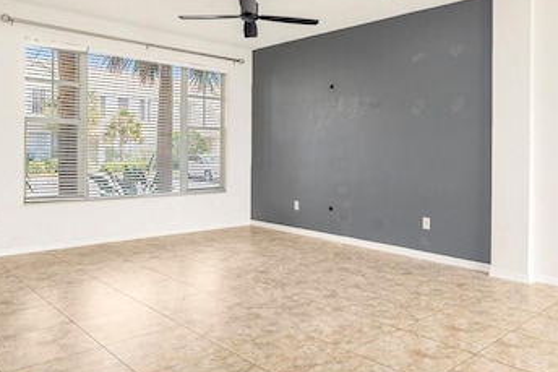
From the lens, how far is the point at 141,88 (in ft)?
19.8

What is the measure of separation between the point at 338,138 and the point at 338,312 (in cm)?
297

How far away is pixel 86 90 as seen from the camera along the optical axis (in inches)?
219

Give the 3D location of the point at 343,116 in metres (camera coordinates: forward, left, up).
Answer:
(5.85, -0.84, 0.92)

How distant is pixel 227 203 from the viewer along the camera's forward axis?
7.03 meters

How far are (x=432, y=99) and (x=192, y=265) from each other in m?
3.09

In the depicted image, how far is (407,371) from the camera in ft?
8.21

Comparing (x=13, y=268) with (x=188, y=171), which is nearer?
(x=13, y=268)

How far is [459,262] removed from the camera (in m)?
4.73

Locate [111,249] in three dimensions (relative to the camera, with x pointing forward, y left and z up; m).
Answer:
(5.50, 1.94, -0.71)

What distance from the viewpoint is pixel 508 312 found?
3.38 meters

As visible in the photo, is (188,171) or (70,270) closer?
(70,270)

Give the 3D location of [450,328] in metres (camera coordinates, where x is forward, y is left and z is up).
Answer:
(3.09, -1.15, -0.94)

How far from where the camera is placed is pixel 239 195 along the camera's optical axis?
7.16 m

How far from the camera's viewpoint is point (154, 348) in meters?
2.82

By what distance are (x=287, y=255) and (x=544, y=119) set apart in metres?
2.95

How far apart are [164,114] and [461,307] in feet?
14.7

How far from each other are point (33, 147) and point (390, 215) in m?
4.15

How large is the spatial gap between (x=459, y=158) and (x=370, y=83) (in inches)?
57.5

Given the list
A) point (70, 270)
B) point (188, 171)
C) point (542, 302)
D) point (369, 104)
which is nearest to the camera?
point (542, 302)

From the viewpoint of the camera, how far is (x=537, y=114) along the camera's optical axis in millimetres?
4093

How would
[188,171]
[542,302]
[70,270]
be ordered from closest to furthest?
[542,302]
[70,270]
[188,171]

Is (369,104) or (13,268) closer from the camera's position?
(13,268)
